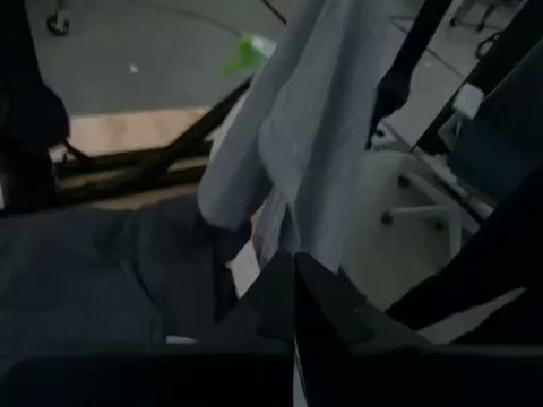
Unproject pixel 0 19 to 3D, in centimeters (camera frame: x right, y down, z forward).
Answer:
(-23.4, -15.9, 31.1)

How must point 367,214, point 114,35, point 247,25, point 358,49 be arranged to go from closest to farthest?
point 358,49 < point 367,214 < point 114,35 < point 247,25

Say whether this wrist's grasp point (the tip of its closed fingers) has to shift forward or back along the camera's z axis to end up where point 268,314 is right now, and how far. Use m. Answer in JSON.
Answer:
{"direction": "back", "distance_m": 0.043}

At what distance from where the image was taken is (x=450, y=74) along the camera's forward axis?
3615 mm

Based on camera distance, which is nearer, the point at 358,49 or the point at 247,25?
the point at 358,49

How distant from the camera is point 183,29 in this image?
261.0 cm

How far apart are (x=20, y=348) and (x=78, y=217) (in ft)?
0.451

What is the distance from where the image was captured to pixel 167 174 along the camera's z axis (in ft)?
1.823

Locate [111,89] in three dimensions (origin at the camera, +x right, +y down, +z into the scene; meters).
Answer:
(-0.858, -0.610, 1.947)

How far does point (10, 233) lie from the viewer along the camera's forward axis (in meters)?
0.356

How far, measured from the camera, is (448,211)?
6.311 feet

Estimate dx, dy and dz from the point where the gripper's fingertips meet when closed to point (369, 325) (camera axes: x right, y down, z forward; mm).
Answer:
(9, 1, -46)

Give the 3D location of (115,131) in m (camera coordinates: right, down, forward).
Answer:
(-0.255, -0.118, 0.596)

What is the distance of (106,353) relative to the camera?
0.035 meters

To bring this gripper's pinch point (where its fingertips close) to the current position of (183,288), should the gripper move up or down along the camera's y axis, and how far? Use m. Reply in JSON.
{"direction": "down", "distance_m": 0.071}

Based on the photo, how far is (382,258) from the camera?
1727 millimetres

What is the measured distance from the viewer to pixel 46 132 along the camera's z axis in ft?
1.281

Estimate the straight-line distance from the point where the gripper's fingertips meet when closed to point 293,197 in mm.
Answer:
129

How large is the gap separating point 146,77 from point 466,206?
1968mm

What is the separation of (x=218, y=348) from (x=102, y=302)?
370 millimetres

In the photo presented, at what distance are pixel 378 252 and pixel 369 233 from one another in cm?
11.3

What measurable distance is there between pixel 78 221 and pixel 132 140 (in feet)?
0.783

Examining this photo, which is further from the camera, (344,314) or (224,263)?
(224,263)

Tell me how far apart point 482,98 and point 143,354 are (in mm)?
1887

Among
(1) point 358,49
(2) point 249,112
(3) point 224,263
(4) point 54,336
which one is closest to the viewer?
(1) point 358,49

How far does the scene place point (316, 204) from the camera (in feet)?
0.781

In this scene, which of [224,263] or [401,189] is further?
[401,189]
